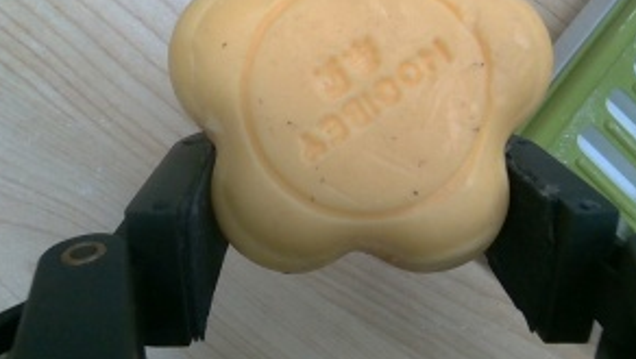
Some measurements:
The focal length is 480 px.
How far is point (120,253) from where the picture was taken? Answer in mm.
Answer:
69 mm.
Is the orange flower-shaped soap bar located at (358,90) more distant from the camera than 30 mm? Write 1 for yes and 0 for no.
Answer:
1
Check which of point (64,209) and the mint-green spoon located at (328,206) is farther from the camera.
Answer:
Can't see any mint-green spoon.
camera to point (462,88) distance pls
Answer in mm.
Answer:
72 mm.
